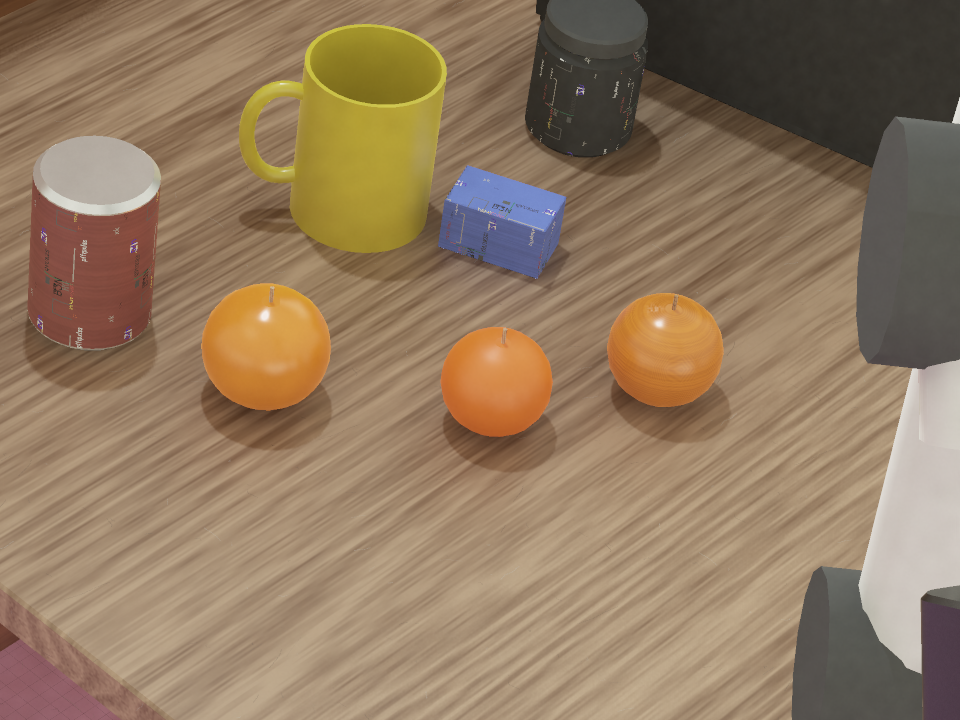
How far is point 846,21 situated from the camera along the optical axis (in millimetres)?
2083

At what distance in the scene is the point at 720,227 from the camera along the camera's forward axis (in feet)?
6.855

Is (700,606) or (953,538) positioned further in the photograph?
(700,606)

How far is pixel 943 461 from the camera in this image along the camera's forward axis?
1.424m

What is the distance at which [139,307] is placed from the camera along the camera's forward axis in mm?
1916

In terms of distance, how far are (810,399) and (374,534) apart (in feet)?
0.998

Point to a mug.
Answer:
[357, 145]

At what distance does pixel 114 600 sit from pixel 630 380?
347mm

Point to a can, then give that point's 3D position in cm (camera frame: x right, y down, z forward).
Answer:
(93,242), at (-22.3, -6.8, 186.4)

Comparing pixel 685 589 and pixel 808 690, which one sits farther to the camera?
pixel 685 589

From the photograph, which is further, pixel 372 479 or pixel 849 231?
pixel 849 231

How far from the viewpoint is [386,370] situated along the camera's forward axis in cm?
194.1

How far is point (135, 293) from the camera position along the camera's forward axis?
74.97 inches

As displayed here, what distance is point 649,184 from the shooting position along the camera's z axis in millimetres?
2116

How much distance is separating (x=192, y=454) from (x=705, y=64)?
514mm

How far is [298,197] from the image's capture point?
2026mm

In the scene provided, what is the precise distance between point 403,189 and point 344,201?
3.7 centimetres

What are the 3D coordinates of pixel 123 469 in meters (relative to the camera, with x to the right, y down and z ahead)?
(-0.204, 0.063, 1.847)

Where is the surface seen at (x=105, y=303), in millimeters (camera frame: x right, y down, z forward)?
(-220, -33, 1895)
